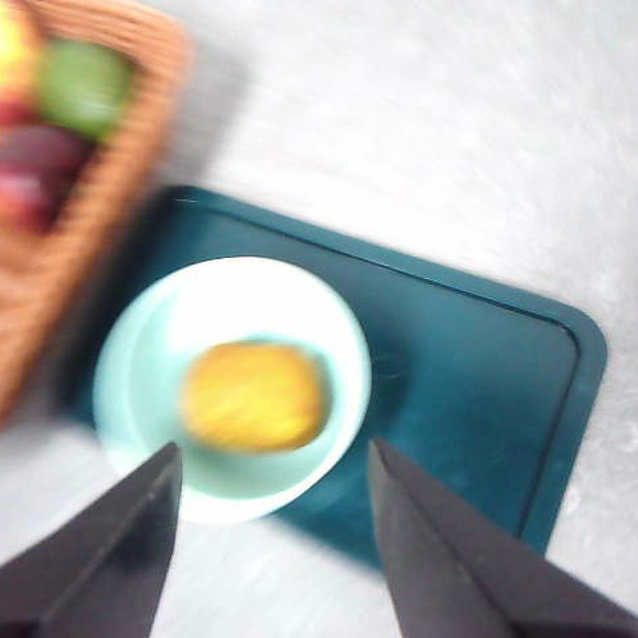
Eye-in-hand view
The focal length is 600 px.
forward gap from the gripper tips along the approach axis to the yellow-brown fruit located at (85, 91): 0.257 m
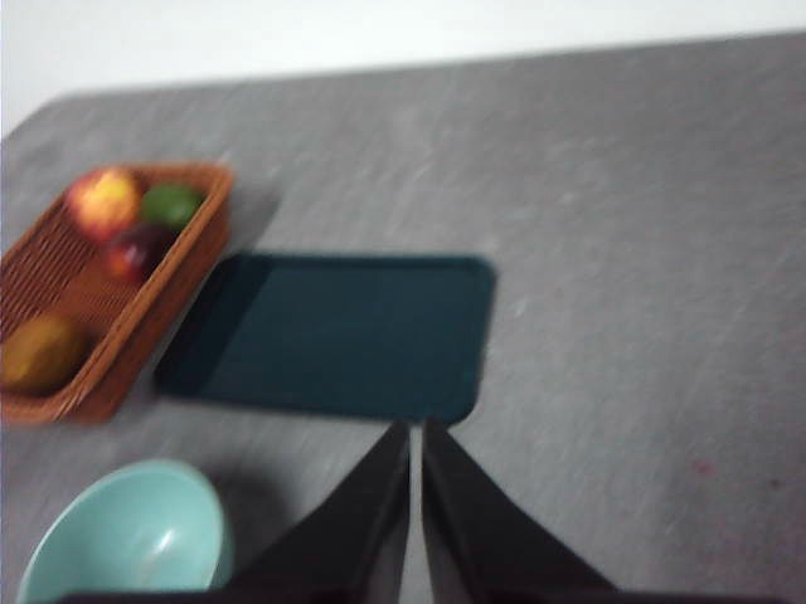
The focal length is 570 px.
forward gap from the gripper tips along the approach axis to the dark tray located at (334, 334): 0.318 m
